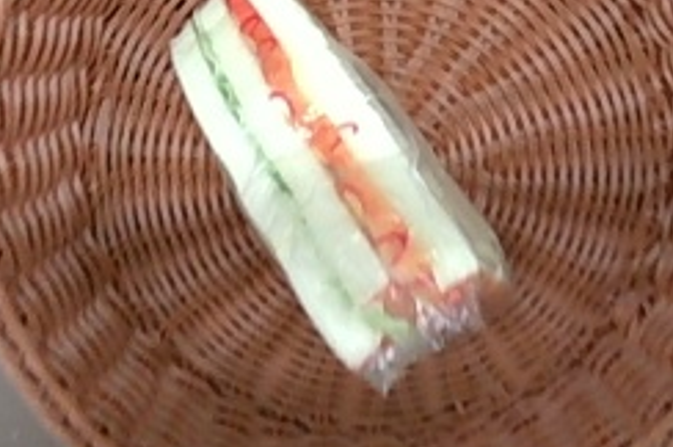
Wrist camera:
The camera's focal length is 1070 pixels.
[request] For a close-range photo scan at the same distance, which of the sandwich at column 329, row 208 or the round reddish-brown basket at column 646, row 343 would take fewer shots to cover completely?
[reply] the sandwich
[request] Which would be harder to squeeze onto a nearly full shelf, the round reddish-brown basket at column 646, row 343 or the sandwich at column 329, row 208?
[reply] the round reddish-brown basket
